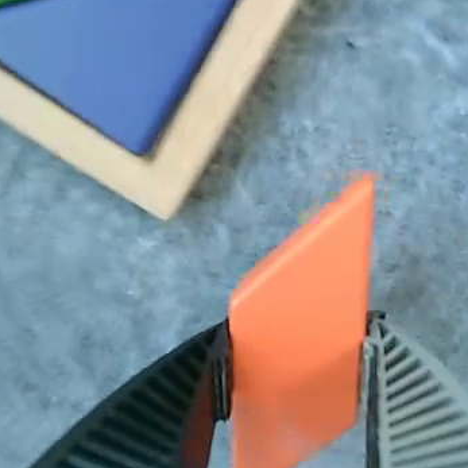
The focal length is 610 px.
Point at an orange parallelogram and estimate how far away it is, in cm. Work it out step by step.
Location: (298, 309)
Opposite edges: (231, 334), (361, 341)
Size in the image = sqrt((361 - 231)^2 + (341 - 334)^2) = 130 px
Real size: about 2.7 cm
Depth = focal length * real size / size in the image = 610 * 2.7 / 130 = 12.7 cm
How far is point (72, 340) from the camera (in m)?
0.16
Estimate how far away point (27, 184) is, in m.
0.15
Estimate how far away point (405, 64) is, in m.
0.12
